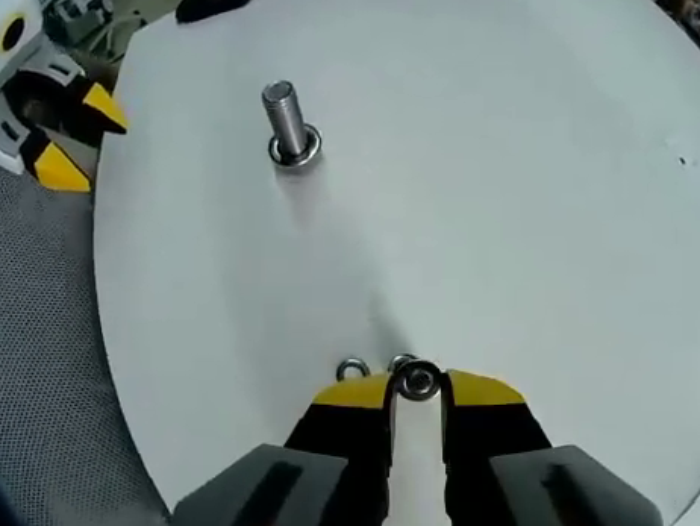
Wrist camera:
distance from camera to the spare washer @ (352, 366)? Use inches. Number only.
7.1
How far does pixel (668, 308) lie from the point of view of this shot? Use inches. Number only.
6.5
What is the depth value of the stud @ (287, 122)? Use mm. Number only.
172
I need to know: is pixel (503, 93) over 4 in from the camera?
Yes
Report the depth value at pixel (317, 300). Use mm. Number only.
192
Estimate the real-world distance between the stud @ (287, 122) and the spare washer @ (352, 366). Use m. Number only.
0.146
